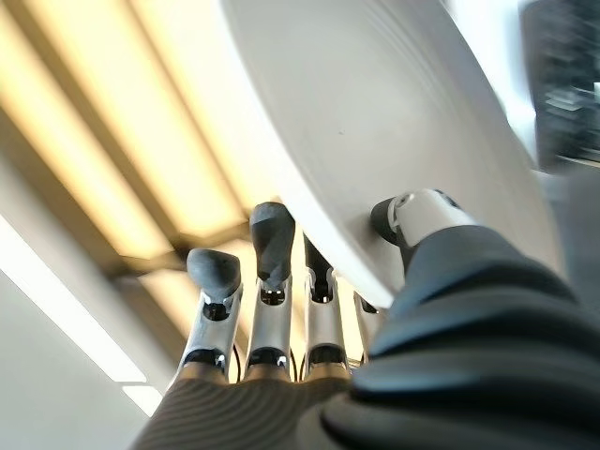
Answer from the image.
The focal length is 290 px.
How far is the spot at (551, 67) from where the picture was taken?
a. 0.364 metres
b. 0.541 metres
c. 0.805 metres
a.
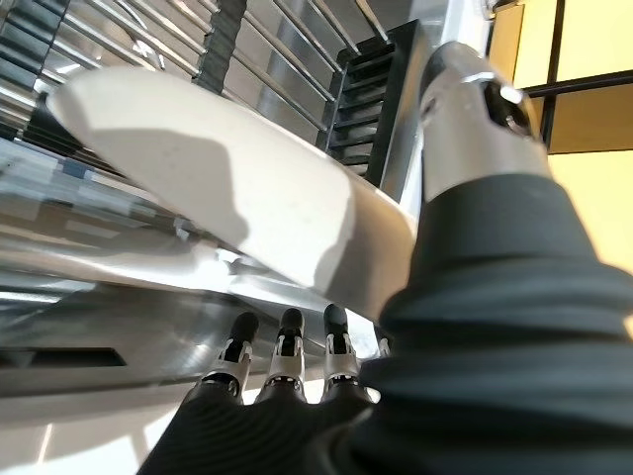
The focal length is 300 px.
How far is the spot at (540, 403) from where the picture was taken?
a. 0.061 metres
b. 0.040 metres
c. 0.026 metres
b.
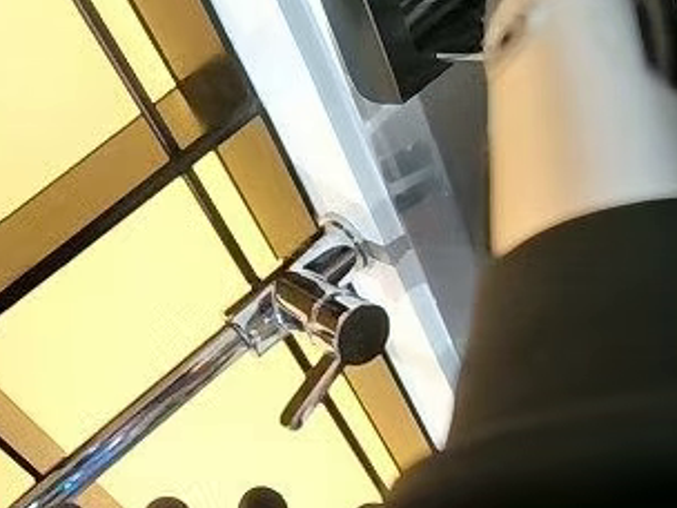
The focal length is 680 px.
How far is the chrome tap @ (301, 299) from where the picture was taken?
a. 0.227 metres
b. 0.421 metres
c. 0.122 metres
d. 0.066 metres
b.
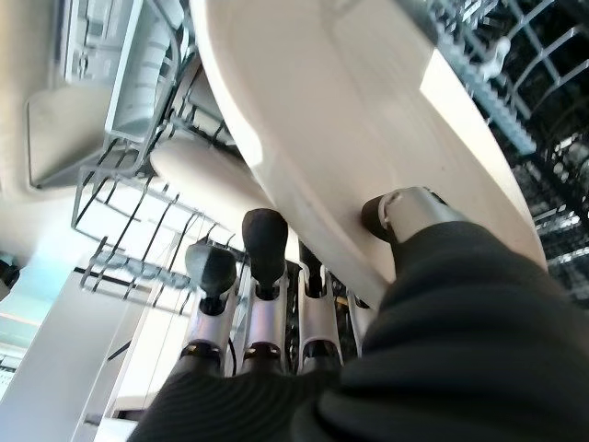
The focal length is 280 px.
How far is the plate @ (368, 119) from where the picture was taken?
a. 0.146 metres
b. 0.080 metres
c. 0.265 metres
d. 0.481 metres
a.
